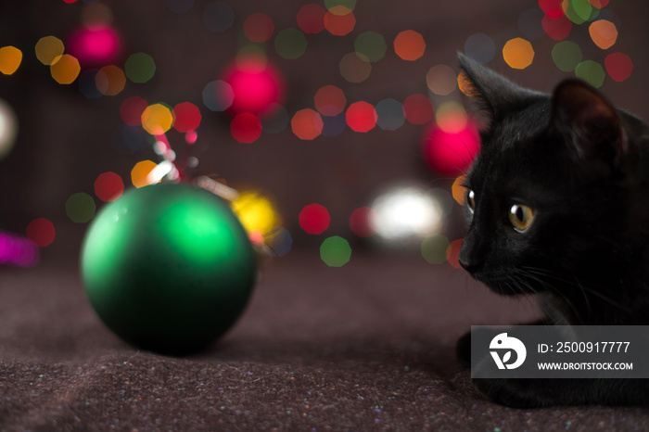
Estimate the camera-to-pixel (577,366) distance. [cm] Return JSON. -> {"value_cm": 29.6}
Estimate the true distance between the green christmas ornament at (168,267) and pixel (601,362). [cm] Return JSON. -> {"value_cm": 17.5}
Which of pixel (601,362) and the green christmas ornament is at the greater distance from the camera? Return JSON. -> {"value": "green christmas ornament"}
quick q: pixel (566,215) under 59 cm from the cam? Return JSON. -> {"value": true}
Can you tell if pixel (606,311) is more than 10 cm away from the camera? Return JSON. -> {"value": true}
